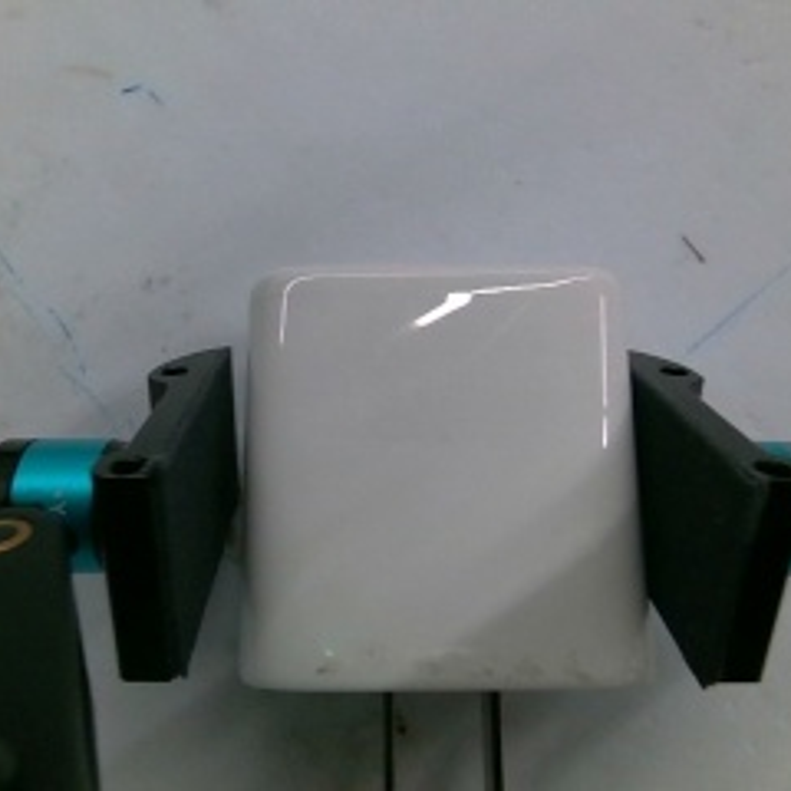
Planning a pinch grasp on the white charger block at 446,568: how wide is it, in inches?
around 1.7 inches
